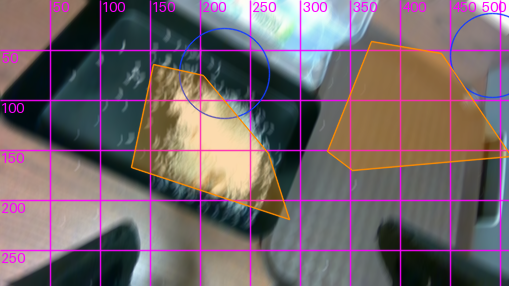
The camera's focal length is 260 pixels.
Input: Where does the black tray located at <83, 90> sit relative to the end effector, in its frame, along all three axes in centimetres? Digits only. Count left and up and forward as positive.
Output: [+18.5, +0.3, +19.9]
